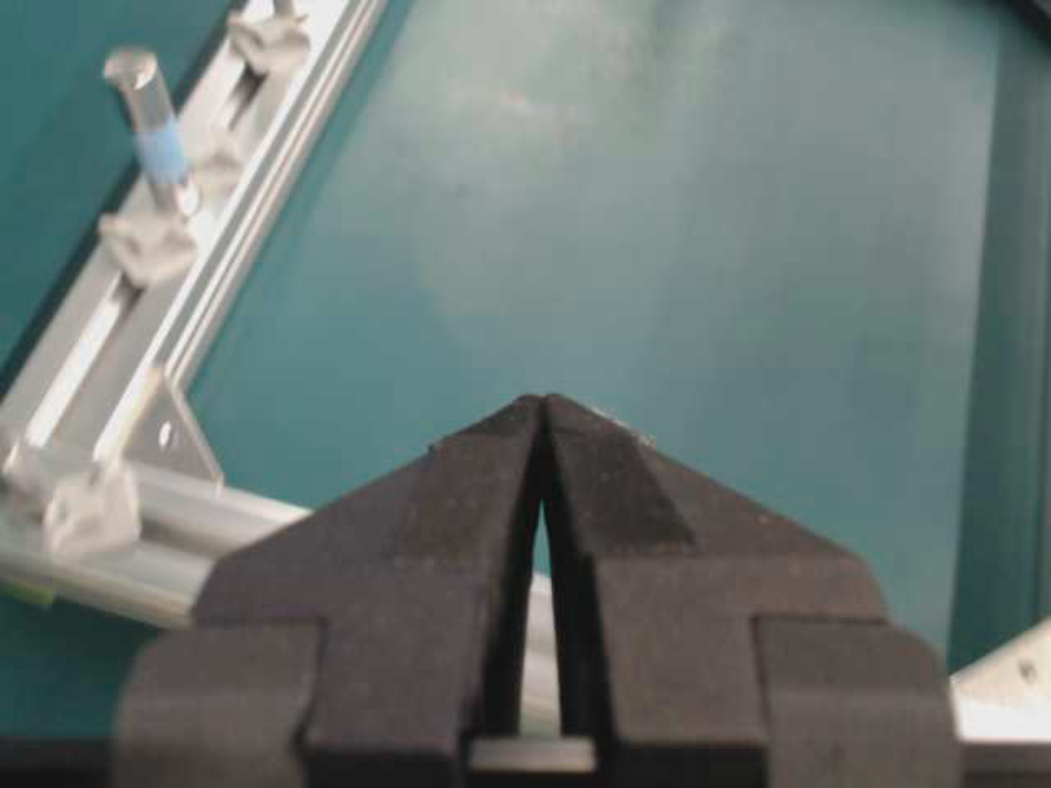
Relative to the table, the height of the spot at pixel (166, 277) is three centimetres.
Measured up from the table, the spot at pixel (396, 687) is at twenty centimetres.
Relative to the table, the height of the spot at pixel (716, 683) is twenty centimetres.
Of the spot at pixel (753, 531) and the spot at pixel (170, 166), the spot at pixel (170, 166) is lower.
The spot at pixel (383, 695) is twenty centimetres above the table.
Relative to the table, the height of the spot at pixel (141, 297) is three centimetres.
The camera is twenty-six centimetres above the table.
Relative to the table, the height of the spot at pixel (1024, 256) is zero centimetres.
